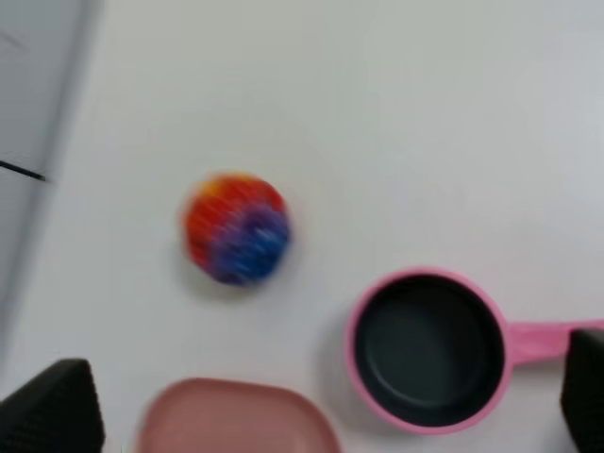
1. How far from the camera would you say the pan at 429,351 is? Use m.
Somewhere near 0.343 meters.
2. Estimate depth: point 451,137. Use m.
Somewhere near 0.365 meters.
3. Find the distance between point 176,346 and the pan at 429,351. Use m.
I get 0.164 meters.
